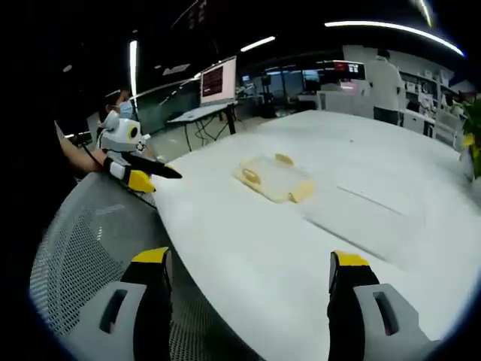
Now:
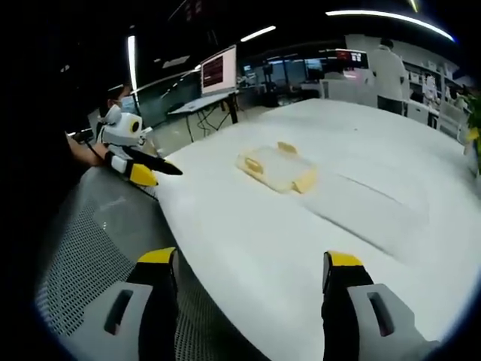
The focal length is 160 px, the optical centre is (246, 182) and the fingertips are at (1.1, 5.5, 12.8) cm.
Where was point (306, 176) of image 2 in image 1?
[302, 187]
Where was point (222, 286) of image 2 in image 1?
[222, 293]
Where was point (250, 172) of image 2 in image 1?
[247, 183]
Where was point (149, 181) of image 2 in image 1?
[146, 187]
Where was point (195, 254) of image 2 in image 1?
[193, 261]
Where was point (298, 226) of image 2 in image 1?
[295, 235]
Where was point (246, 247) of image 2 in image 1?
[245, 255]
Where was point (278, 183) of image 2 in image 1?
[274, 194]
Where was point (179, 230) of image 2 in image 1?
[178, 237]
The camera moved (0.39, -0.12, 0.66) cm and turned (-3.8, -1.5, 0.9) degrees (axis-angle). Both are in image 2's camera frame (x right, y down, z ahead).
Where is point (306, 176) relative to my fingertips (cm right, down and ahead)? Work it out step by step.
Same point in image 1: (302, 187)
Lens distortion: small
With the camera's turn undone = (302, 187) rotated by (3.8, 1.5, -0.9) degrees = (307, 175)
Disparity in x = 307 - 306 = 1 px, too small to triangulate
Depth by eye ~ 28.4 cm
Right of the camera ~ 11.2 cm
Down from the camera ~ -1.1 cm
Offset = (right, down, depth) - fingertips = (11.2, -1.1, 28.4) - (1.1, 5.5, 12.8) = (10.1, -6.6, 15.6) cm
Would closing now pinch that exact spot? no
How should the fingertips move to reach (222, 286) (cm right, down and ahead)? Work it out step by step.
Same point in image 1: (222, 293)
Lens distortion: too large to triangulate
Depth by eye ~ 15.9 cm
Right of the camera ~ -2.8 cm
Down from the camera ~ 12.3 cm
Offset = (right, down, depth) - fingertips = (-2.8, 12.3, 15.9) - (1.1, 5.5, 12.8) = (-3.9, 6.8, 3.1) cm
Would closing now pinch that exact spot? no
